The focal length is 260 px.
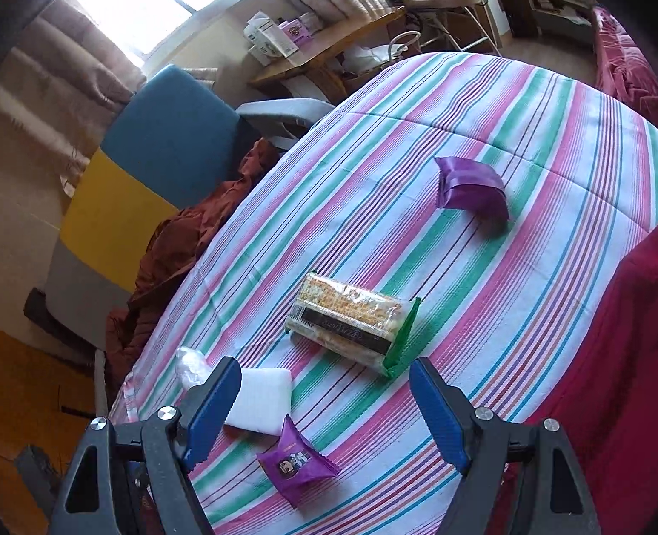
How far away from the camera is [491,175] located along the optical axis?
0.526ft

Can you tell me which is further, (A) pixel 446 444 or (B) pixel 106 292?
(B) pixel 106 292

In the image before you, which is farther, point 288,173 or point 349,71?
point 349,71

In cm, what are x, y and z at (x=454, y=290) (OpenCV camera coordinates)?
(8.8, 1.5, 16.8)

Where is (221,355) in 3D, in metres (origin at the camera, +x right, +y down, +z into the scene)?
(-0.122, 0.098, 0.268)

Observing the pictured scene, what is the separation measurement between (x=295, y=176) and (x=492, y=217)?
25.0cm

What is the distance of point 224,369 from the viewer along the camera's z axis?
0.314ft

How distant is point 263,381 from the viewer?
0.658 ft

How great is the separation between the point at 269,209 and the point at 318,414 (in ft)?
0.83

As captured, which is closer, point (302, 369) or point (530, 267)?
point (530, 267)

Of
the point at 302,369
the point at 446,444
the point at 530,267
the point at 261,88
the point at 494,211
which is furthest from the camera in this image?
the point at 261,88

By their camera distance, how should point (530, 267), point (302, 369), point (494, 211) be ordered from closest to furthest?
1. point (530, 267)
2. point (494, 211)
3. point (302, 369)

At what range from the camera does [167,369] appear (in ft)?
1.05

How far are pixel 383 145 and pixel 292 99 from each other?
391 mm

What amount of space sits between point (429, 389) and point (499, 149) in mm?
225

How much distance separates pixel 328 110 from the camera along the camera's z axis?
1.476ft

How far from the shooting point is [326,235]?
258 mm

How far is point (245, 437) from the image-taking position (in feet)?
0.66

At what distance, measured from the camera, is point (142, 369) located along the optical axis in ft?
1.22

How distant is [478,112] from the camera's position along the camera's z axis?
0.22 meters

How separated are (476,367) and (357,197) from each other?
191 mm

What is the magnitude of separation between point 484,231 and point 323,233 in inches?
5.98

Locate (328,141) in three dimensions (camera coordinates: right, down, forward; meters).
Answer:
(0.000, -0.176, 0.336)
